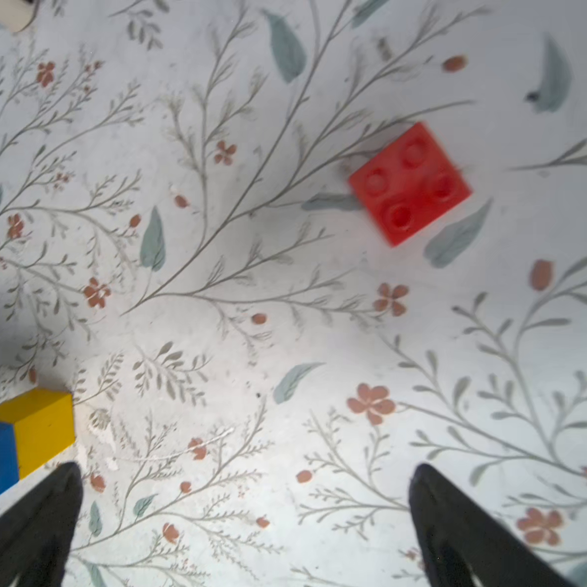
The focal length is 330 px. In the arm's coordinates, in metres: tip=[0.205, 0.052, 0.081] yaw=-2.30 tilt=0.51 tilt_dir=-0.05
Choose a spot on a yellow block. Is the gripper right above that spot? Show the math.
Yellow block: pixel (37, 413)
Spot straight below the gripper: (301, 388)
Gap right in the picture ≈ -0.154 m
Gap up in the picture ≈ -0.026 m
Picture right, in the arm's axes = (cos(yaw), sin(yaw)) = (cos(-2.30), sin(-2.30)) = (-0.666, -0.746)
Picture up, in the arm's axes = (-sin(yaw), cos(yaw)) = (0.746, -0.666)
Move = gap right × picture right + gap up × picture up = -0.154 × (-0.666, -0.746) + (-0.026) × (0.746, -0.666) = (0.083, 0.132) m
New position = tip + move = (0.205, 0.052) + (0.083, 0.132) = (0.288, 0.184) m
Distance to move = √(0.083² + 0.132²) = 0.156 m
Lined up (within 0.02 m)? 0.156 ≥ 0.02, so no
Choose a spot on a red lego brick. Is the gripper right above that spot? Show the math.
Red lego brick: pixel (410, 186)
Spot straight below the gripper: (301, 388)
Gap right in the picture ≈ 0.044 m
Gap up in the picture ≈ 0.086 m
Picture right, in the arm's axes = (cos(yaw), sin(yaw)) = (cos(-2.30), sin(-2.30)) = (-0.666, -0.746)
Picture up, in the arm's axes = (-sin(yaw), cos(yaw)) = (0.746, -0.666)
Move = gap right × picture right + gap up × picture up = 0.044 × (-0.666, -0.746) + 0.086 × (0.746, -0.666) = (0.035, -0.090) m
New position = tip + move = (0.205, 0.052) + (0.035, -0.090) = (0.240, -0.038) m
Distance to move = √(0.035² + (-0.090)²) = 0.097 m
Lined up (within 0.02 m)? 0.097 ≥ 0.02, so no
